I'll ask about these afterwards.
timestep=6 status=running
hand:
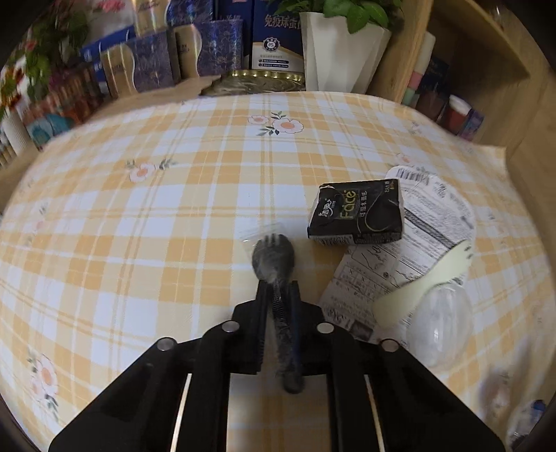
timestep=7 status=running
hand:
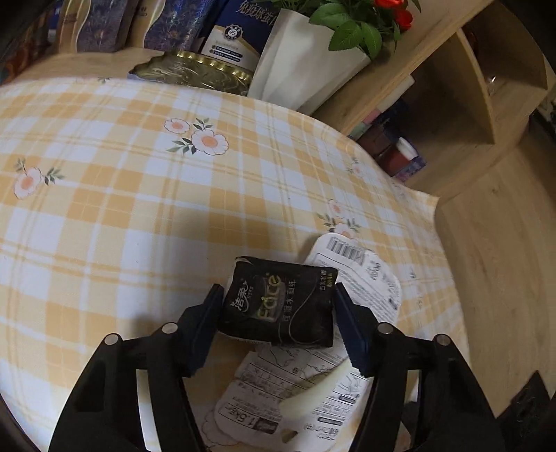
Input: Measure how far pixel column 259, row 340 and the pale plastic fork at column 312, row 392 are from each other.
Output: 2.2 in.
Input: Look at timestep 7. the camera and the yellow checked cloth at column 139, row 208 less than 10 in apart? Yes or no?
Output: Yes.
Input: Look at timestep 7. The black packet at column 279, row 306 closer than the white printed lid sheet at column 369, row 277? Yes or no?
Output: Yes.
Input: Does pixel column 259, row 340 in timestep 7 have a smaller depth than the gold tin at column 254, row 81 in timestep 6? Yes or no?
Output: Yes.
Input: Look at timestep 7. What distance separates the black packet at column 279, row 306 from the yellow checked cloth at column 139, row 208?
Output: 4.3 in.
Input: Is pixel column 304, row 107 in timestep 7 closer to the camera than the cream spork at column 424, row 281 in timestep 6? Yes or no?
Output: No.
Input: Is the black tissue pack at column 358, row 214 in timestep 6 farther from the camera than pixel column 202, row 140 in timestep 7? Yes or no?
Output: No.
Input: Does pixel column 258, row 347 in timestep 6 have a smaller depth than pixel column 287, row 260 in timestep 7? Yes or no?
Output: Yes.
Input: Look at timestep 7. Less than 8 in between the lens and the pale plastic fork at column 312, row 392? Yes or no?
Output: Yes.
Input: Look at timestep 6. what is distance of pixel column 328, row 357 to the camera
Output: 2.5 in.
